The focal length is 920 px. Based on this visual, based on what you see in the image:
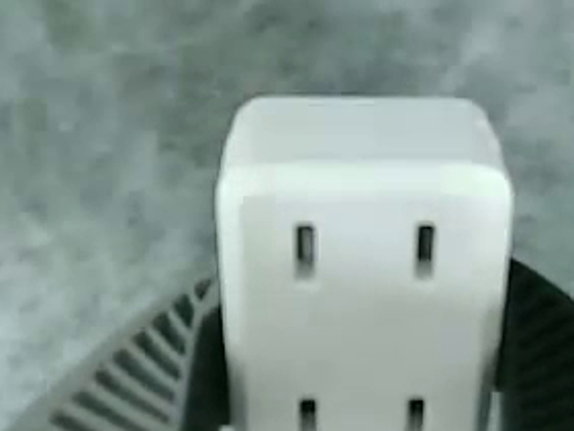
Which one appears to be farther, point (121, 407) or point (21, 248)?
point (21, 248)

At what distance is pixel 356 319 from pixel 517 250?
0.133 feet

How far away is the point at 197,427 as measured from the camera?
0.100 metres

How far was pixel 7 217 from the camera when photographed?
0.142 m

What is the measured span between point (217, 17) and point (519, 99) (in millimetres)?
42

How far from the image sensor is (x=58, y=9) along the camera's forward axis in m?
0.125

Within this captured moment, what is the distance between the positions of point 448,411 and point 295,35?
0.052 m

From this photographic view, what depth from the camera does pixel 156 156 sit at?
0.439 feet

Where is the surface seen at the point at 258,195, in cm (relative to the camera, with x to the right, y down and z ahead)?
(-0.3, -0.2, 9.7)

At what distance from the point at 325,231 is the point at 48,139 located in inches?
2.16

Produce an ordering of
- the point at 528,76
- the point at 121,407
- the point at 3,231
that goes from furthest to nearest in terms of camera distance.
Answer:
the point at 3,231 > the point at 528,76 > the point at 121,407

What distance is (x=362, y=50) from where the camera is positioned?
12.2 cm

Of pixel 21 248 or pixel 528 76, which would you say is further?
pixel 21 248

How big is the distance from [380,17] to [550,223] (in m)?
0.039

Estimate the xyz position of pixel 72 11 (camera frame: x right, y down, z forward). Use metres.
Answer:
(-0.029, -0.028, 0.125)

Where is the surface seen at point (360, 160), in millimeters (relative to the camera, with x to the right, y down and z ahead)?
(8, -6, 97)

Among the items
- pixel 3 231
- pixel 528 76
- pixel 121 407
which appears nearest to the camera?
pixel 121 407

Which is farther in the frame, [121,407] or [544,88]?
[544,88]

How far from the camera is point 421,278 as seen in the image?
3.91 inches

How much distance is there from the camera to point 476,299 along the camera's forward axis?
0.100 metres

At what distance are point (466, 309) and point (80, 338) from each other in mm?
74

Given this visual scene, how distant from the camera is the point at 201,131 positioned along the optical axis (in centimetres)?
13.1

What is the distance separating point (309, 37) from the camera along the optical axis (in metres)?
0.122
